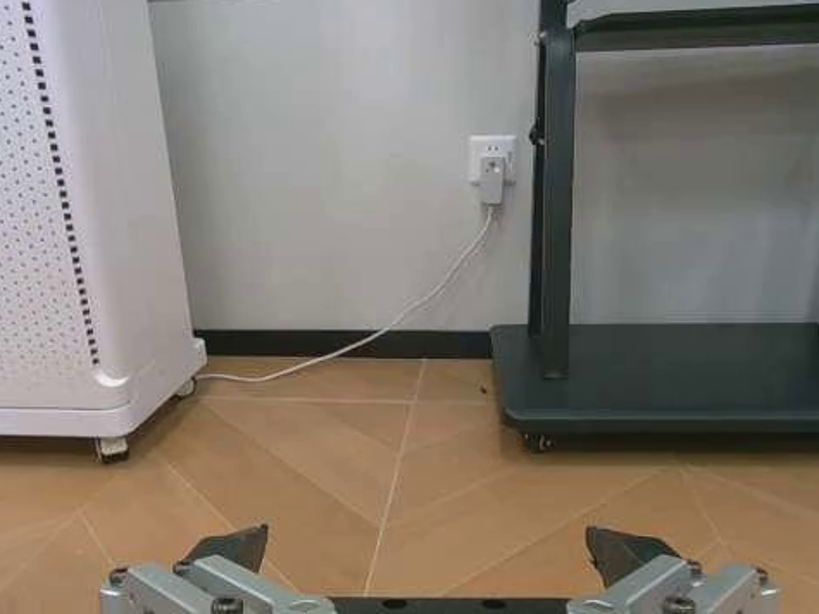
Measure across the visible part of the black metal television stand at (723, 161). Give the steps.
Actual size ≈ 54.9 cm
Endpoints: (723, 9), (723, 430)
Apparent size = 430 - 9 = 421 px
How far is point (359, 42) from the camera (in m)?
1.212
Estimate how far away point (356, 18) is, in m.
1.198
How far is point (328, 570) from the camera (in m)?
0.759
